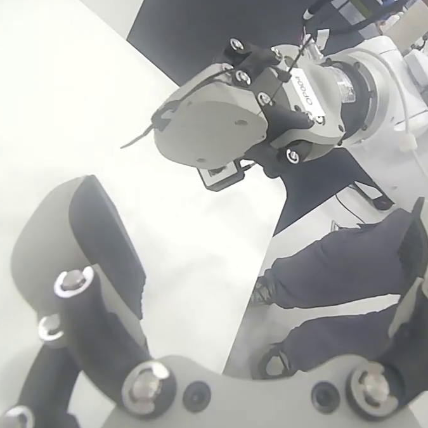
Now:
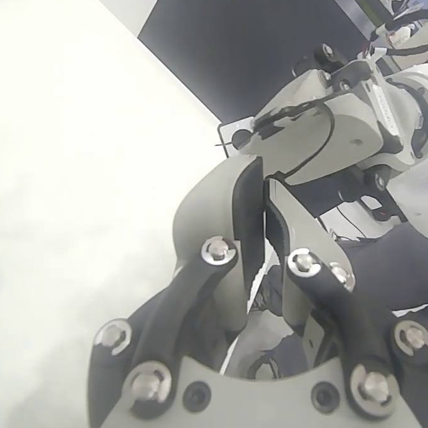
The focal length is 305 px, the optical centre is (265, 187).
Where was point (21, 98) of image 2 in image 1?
[14, 101]
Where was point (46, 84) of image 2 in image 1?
[38, 86]
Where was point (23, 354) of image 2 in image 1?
[30, 341]
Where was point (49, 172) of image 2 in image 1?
[46, 170]
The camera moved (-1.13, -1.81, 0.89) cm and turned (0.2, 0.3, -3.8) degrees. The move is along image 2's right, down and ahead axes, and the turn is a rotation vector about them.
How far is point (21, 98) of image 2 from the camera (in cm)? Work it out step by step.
In image 1: (14, 101)
Lens distortion: too large to triangulate
Estimated depth ≈ 33.4 cm
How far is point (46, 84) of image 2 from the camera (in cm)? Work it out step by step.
In image 1: (38, 86)
Lens distortion: too large to triangulate
Estimated depth ≈ 36.5 cm
